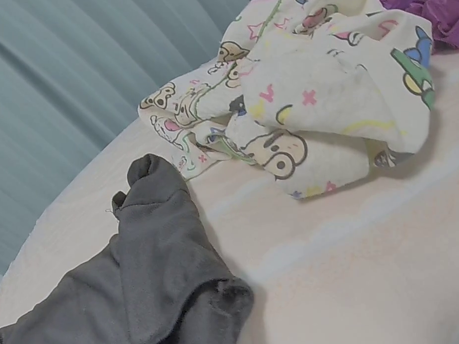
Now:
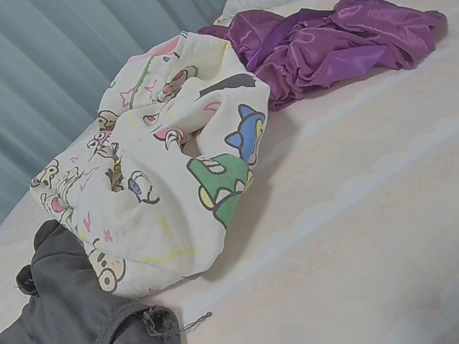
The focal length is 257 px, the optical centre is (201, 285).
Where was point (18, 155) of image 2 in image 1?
[85, 125]
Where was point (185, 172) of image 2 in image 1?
[387, 59]
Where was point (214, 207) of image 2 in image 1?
[422, 93]
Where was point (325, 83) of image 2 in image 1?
[456, 43]
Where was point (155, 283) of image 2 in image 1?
[339, 174]
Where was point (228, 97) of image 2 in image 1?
[405, 18]
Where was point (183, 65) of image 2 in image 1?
[325, 2]
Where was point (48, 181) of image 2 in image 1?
[163, 101]
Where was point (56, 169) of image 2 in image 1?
[173, 90]
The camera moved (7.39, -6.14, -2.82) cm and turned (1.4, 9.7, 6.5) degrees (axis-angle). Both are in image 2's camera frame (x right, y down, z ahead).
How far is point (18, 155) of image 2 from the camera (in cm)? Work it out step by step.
Match in image 1: (85, 125)
Lens distortion: too large to triangulate
Estimated depth: about 115.8 cm
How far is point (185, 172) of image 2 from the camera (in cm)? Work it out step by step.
Match in image 1: (387, 59)
Lens distortion: too large to triangulate
Estimated depth: about 12.7 cm
